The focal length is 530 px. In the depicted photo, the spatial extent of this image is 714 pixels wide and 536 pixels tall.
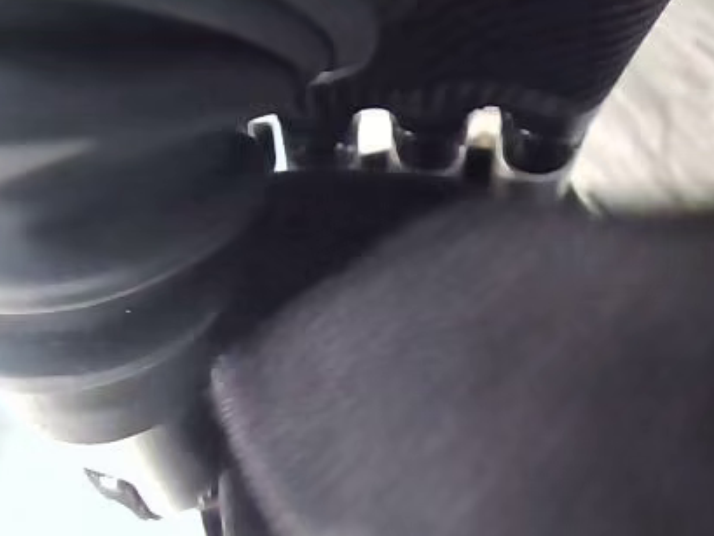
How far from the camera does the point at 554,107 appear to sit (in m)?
0.079

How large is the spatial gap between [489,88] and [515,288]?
0.093ft

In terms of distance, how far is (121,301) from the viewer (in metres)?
0.065

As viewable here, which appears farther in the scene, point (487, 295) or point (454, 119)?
point (454, 119)

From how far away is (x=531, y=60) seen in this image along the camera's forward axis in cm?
6.7

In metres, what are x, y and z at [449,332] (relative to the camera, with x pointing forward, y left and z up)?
(0.064, -0.011, -0.008)

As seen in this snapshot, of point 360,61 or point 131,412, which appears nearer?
point 360,61

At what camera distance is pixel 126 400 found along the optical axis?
7.7 centimetres

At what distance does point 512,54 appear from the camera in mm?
66

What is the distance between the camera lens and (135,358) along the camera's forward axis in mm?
69

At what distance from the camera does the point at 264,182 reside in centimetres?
6.9

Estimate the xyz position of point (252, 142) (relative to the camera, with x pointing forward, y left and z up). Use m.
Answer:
(0.067, 0.012, 0.015)

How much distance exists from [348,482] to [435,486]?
11 mm

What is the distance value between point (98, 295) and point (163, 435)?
31 mm

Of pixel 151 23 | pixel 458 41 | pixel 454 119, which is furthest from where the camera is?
pixel 454 119

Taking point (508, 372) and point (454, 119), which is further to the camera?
point (454, 119)

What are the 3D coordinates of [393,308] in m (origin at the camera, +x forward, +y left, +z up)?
(0.069, -0.005, -0.005)

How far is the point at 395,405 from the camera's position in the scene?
0.202 ft

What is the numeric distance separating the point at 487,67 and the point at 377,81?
0.014 meters

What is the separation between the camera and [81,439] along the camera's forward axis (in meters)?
0.079

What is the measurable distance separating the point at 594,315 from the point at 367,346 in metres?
0.028

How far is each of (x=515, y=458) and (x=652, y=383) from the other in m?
0.016

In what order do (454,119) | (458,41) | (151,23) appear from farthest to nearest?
(454,119)
(458,41)
(151,23)
